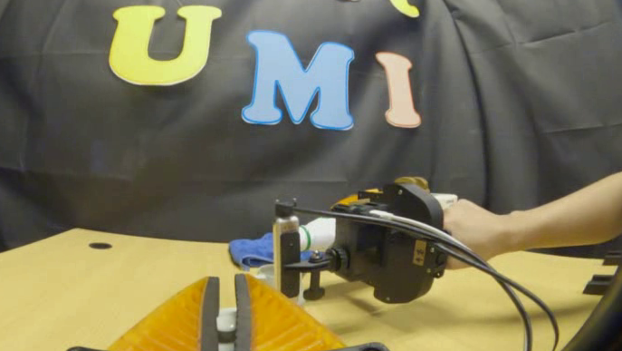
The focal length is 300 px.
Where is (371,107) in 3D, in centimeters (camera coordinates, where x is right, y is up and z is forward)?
(20.9, 24.3, 93.0)

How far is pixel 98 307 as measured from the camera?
0.912ft

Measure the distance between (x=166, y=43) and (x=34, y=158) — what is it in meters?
0.543

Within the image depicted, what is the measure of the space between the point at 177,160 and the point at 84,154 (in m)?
0.264

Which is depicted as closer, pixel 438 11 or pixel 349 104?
pixel 349 104

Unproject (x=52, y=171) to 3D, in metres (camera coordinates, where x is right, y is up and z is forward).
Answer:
(-0.674, -0.006, 0.556)

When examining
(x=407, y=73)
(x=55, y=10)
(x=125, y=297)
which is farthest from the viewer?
(x=407, y=73)

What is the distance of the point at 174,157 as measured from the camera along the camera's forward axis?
706 mm

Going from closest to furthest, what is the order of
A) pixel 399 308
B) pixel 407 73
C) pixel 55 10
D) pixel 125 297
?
pixel 125 297 < pixel 399 308 < pixel 55 10 < pixel 407 73

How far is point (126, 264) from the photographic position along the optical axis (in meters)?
0.471

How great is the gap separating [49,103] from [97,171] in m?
0.274

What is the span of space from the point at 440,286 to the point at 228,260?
466 millimetres

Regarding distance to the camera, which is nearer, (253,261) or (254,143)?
(253,261)

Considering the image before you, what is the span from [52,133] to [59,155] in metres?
0.074

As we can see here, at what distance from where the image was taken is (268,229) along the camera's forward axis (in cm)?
81.4

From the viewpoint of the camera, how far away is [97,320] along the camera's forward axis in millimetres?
246

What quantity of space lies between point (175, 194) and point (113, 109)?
0.316 metres

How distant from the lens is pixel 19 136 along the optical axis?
492mm

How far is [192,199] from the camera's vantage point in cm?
73.4

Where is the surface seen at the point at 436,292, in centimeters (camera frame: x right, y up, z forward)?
(24.9, -24.1, 46.0)

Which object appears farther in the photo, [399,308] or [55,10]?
[55,10]

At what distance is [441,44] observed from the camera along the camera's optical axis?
43.42 inches

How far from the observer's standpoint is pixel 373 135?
0.927 m
